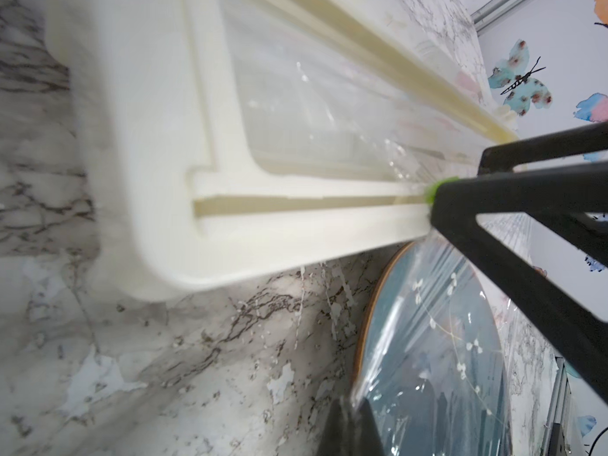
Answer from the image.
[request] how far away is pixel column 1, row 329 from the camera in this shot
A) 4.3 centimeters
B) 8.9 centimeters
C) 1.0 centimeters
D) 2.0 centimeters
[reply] B
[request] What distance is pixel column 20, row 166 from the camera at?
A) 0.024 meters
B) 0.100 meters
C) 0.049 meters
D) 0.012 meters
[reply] B
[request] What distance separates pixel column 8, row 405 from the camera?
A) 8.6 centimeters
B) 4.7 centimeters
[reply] A
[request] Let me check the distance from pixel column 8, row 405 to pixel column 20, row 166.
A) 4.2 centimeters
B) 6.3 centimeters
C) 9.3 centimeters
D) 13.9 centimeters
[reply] B
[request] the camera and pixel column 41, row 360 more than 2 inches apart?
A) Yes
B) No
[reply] A
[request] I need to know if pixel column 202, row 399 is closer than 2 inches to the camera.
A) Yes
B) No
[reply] B
